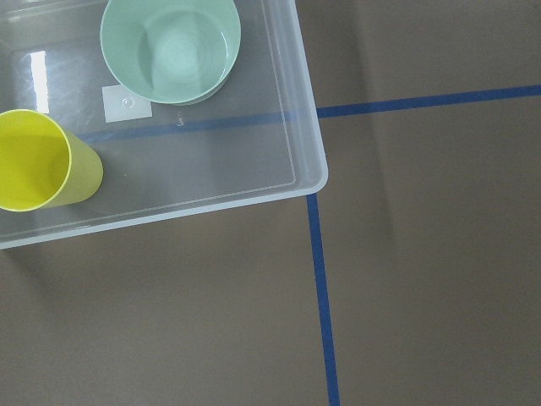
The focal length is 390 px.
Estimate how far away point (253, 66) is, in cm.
37.7
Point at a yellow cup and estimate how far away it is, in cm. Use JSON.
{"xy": [49, 169], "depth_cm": 36.7}
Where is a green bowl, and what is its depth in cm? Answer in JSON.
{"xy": [172, 50], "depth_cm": 37.7}
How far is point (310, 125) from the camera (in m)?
0.287
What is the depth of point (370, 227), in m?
0.372
